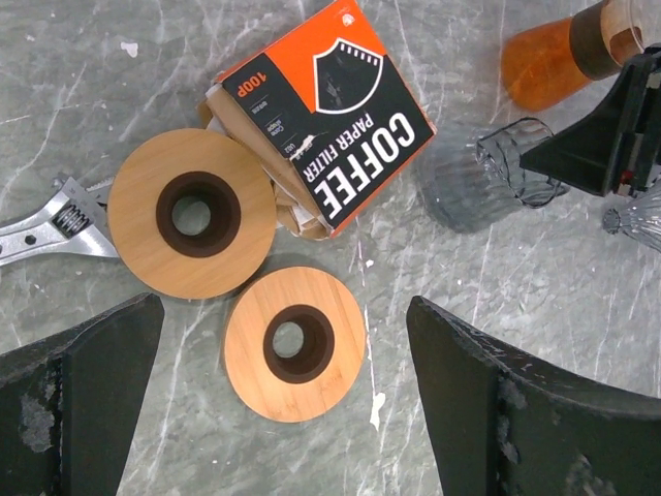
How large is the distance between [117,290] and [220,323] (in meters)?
0.080

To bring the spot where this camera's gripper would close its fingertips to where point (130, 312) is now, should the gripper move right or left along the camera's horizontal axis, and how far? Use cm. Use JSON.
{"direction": "left", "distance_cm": 3.9}

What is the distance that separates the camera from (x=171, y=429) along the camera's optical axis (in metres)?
0.320

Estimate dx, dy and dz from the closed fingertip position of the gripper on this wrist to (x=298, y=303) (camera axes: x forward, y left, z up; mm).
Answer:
(199, 9, -25)

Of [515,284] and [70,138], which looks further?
[515,284]

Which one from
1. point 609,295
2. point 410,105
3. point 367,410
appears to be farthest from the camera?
point 609,295

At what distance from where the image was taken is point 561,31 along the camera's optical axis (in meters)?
0.451

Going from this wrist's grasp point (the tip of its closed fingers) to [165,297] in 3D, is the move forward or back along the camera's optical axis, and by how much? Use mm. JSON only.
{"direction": "forward", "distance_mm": 174}

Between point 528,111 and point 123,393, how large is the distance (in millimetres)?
535

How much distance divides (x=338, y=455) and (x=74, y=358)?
343mm

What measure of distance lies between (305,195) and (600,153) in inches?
9.03

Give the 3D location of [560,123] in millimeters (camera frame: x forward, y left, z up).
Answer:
(555, -276, 150)

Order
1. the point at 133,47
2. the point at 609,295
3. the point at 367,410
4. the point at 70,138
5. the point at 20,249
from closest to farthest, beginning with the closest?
the point at 20,249 → the point at 70,138 → the point at 133,47 → the point at 367,410 → the point at 609,295

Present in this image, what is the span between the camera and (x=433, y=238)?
0.449 meters

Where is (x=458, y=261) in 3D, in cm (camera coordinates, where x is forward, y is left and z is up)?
(46.4, -12.9, -1.4)

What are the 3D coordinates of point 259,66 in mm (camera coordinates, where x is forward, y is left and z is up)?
(308, 50, 126)

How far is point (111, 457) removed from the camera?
0.351 ft

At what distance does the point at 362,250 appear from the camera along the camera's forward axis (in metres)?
0.408

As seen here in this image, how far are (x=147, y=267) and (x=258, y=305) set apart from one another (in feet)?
0.278

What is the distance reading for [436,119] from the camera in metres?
0.459

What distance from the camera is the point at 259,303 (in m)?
0.331

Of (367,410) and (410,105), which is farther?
(367,410)

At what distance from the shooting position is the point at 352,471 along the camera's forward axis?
394 mm

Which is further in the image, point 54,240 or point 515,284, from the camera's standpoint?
point 515,284

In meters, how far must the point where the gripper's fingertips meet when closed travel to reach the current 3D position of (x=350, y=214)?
0.203

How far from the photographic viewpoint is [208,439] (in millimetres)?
333

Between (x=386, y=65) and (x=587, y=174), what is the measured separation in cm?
18.1
